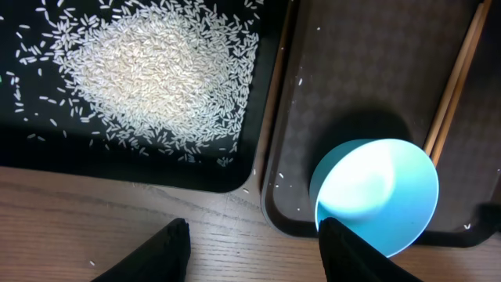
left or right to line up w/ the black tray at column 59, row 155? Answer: Left, judging by the image.
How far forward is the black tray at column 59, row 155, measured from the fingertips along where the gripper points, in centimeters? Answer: About 11.3cm along the axis.
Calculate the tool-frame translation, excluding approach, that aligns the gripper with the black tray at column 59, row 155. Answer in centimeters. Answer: The gripper should go 16.1cm to the left and 3.1cm down.
